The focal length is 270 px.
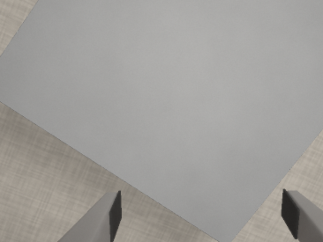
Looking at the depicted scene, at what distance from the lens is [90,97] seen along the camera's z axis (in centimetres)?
18.2

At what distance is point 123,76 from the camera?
178mm

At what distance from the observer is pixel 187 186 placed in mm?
195

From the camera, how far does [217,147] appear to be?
7.35 inches

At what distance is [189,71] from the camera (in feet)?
0.57

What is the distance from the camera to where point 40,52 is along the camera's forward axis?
17.6cm

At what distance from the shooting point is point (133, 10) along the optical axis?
167 millimetres
